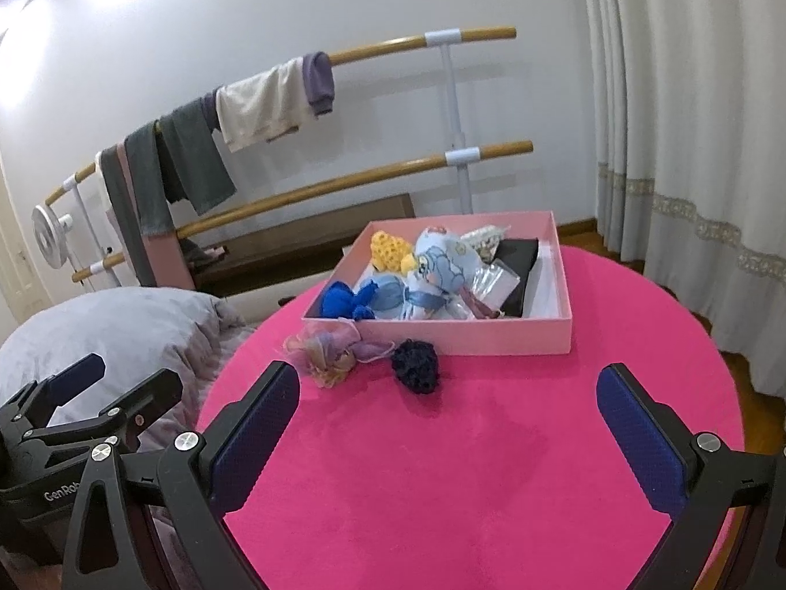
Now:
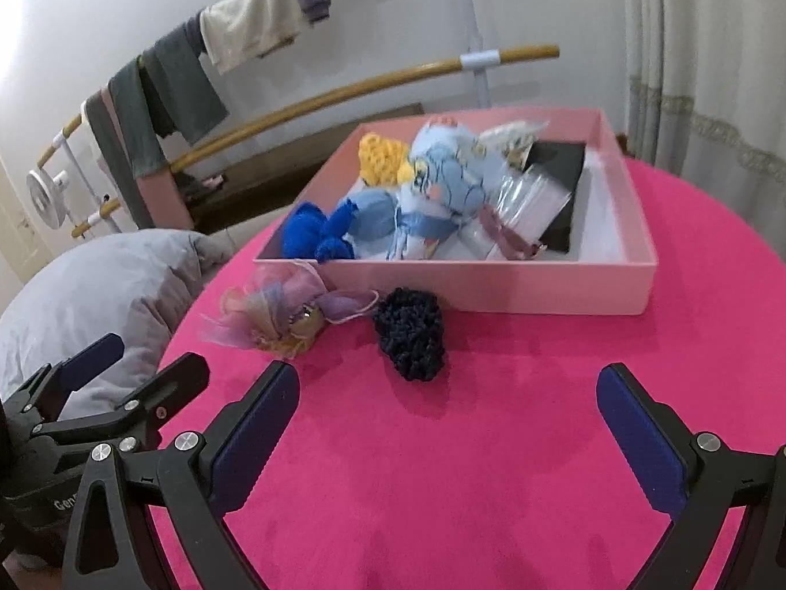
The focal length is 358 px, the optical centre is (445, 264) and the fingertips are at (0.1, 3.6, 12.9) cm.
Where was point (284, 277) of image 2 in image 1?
[330, 329]
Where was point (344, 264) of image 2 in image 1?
[371, 322]
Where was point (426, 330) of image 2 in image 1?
[428, 361]
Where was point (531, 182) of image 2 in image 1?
[495, 271]
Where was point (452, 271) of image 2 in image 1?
[444, 327]
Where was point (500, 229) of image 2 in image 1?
[474, 302]
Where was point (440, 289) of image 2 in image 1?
[435, 339]
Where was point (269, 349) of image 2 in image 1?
[317, 376]
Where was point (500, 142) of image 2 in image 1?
[475, 242]
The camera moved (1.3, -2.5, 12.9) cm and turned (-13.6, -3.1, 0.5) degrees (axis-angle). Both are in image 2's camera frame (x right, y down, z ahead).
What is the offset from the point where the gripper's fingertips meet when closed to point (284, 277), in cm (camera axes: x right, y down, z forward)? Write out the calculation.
Match in image 1: (330, 329)
Lens distortion: too large to triangulate
Depth by eye ≈ 22.3 cm
Right of the camera ≈ -10.9 cm
Down from the camera ≈ 0.9 cm
Offset = (right, down, depth) - fingertips = (-10.9, 0.9, 22.3) - (0.1, 3.6, 12.9) = (-11.0, -2.7, 9.4) cm
Would closing now pinch that exact spot? no
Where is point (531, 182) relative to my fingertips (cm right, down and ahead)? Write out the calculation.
Match in image 1: (495, 271)
Lens distortion: too large to triangulate
Depth by eye ≈ 23.5 cm
Right of the camera ≈ 5.9 cm
Down from the camera ≈ -5.6 cm
Offset = (right, down, depth) - fingertips = (5.9, -5.6, 23.5) - (0.1, 3.6, 12.9) = (5.8, -9.2, 10.6) cm
Would closing now pinch that exact spot? no
